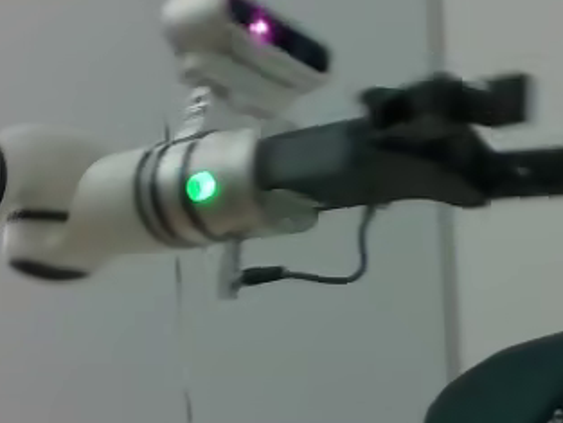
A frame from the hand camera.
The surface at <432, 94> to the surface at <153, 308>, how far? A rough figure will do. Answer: 105 cm
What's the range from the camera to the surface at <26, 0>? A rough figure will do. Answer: 149 cm
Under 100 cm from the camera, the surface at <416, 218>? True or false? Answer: false
